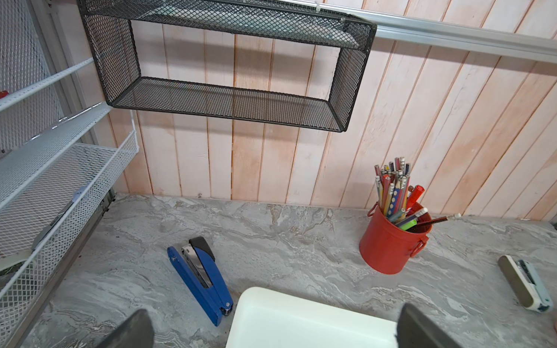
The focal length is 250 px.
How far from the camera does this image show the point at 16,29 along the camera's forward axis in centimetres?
33.3

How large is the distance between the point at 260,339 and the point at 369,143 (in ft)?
1.34

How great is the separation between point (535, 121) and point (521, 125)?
0.090 feet

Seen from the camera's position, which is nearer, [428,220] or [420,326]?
[420,326]

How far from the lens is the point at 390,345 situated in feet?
1.25

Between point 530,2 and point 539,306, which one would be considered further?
point 539,306

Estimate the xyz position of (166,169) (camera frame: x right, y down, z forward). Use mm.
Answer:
(-253, -8, 558)

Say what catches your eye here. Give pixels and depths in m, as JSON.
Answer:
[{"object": "blue stapler", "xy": [199, 278], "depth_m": 0.410}]

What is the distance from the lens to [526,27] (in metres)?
0.44

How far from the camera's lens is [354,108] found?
0.51m

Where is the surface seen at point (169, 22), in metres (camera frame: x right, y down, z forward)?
(-0.123, -0.161, 0.282)

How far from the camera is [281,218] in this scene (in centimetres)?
55.5

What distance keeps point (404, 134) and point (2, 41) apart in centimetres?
67.0

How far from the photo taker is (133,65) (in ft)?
1.27

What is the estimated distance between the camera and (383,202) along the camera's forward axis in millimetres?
434

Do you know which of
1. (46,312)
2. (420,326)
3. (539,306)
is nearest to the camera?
(420,326)

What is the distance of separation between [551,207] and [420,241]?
531 mm

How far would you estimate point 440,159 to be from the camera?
578 mm
